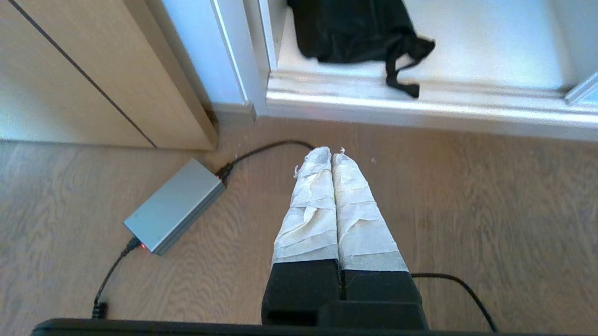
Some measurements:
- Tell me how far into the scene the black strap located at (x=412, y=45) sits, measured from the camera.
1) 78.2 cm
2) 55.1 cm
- 1
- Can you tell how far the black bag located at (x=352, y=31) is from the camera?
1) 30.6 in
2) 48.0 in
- 1
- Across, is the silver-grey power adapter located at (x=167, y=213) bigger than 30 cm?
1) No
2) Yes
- 1
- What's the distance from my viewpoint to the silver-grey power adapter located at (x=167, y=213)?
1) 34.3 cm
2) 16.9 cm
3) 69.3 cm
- 3
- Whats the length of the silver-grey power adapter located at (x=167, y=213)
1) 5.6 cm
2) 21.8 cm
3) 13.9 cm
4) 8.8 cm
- 2
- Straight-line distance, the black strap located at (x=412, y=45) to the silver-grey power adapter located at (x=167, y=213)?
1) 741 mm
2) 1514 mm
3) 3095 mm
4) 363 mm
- 1
